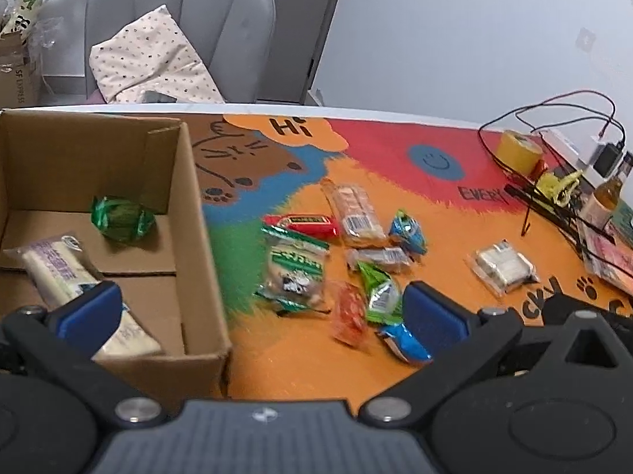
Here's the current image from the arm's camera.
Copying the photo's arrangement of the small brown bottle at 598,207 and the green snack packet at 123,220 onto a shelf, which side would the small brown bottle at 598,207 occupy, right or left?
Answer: right
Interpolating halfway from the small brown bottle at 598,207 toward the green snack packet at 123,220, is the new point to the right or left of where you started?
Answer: left
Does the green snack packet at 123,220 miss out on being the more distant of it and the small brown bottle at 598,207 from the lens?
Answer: yes
